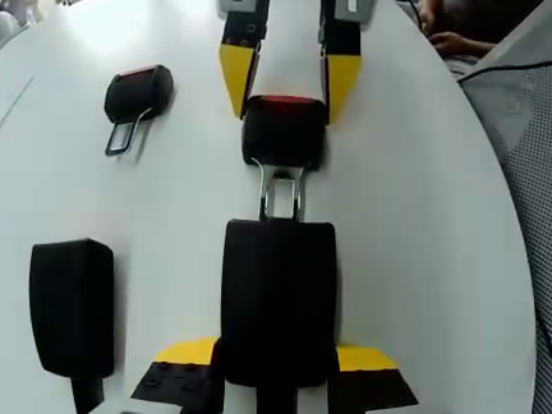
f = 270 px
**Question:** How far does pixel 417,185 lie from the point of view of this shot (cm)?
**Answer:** 15.7 cm or so.

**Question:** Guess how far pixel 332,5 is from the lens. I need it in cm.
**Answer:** It's roughly 12.7 cm from the lens.

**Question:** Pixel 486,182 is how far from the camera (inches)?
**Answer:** Depth: 6.3 in.

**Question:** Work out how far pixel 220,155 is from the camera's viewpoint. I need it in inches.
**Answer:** Roughly 6.4 in.

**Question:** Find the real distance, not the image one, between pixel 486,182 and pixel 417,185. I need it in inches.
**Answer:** My estimate is 2.8 in.

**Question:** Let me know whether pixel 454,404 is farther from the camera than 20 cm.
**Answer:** nope

